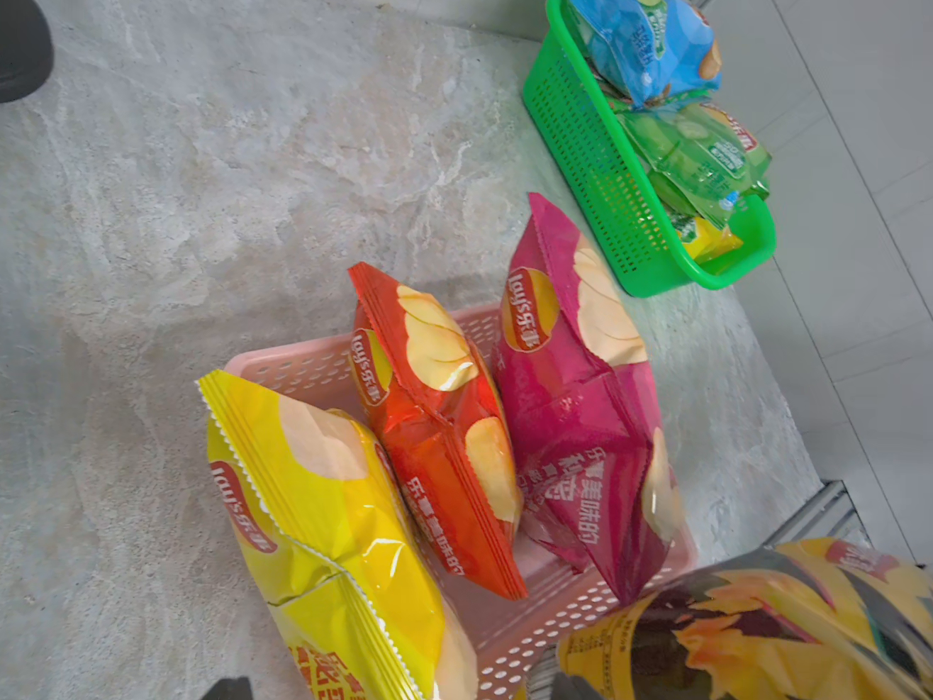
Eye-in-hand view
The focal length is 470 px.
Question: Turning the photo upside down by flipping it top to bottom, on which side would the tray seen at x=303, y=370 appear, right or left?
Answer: left

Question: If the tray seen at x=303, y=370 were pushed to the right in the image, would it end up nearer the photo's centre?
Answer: yes

